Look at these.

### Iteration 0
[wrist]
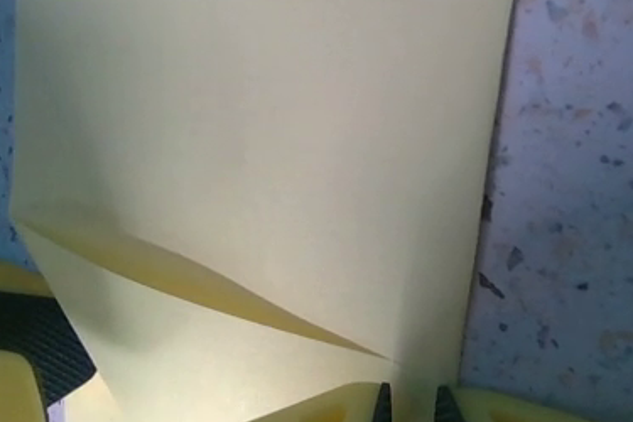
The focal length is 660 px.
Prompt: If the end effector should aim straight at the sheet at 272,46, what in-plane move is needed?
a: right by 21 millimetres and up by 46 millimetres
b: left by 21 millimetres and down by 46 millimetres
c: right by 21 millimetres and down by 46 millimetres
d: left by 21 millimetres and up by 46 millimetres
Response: d: left by 21 millimetres and up by 46 millimetres


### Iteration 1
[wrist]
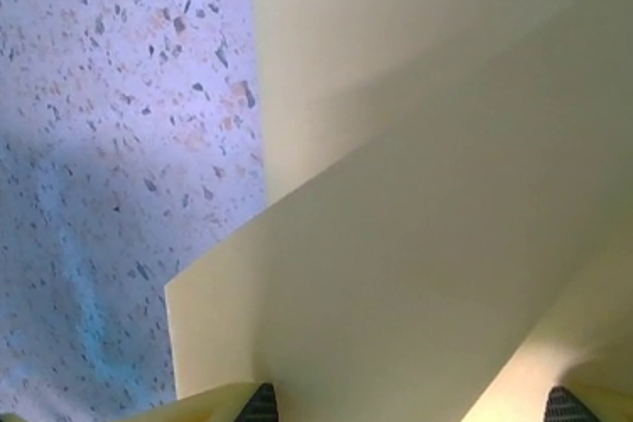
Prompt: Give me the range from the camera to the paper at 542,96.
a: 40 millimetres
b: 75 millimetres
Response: b: 75 millimetres


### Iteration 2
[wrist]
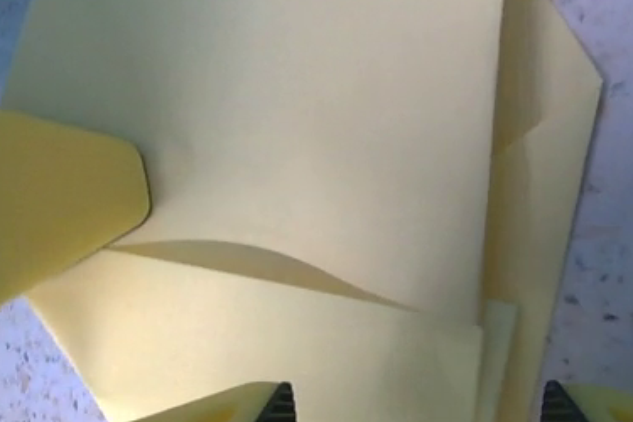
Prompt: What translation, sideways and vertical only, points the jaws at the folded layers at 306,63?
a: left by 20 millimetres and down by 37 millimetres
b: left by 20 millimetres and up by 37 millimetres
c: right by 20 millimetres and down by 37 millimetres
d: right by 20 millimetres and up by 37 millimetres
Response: b: left by 20 millimetres and up by 37 millimetres

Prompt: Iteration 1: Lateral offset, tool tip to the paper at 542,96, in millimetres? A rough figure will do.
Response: Right by 14 millimetres

